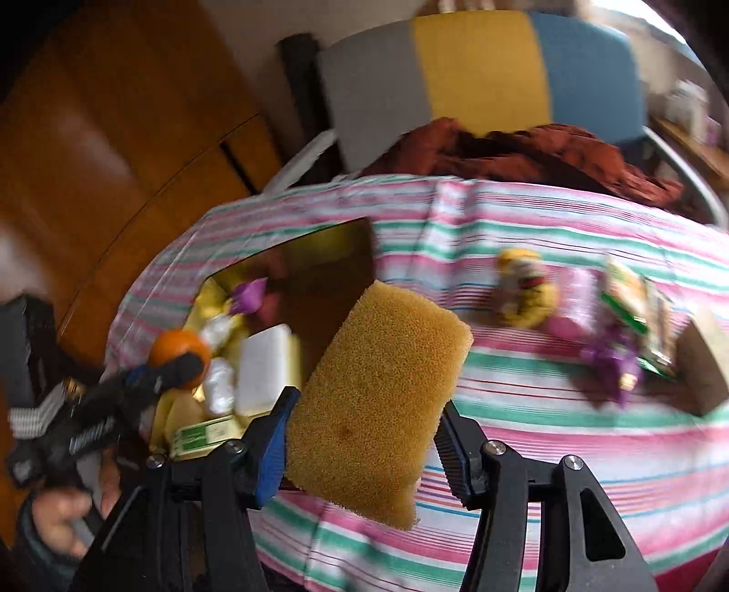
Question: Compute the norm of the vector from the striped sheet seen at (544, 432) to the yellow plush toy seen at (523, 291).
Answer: That's roughly 114 millimeters.

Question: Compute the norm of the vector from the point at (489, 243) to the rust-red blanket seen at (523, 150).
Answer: That's roughly 282 millimeters.

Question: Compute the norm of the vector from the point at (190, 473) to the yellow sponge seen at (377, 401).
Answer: That's roughly 68 millimeters.

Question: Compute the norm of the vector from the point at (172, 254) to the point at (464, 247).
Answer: That's roughly 783 millimeters.

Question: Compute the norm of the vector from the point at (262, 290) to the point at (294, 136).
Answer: That's roughly 1239 millimeters.

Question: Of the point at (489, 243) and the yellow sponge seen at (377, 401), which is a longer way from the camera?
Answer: The point at (489, 243), by depth.

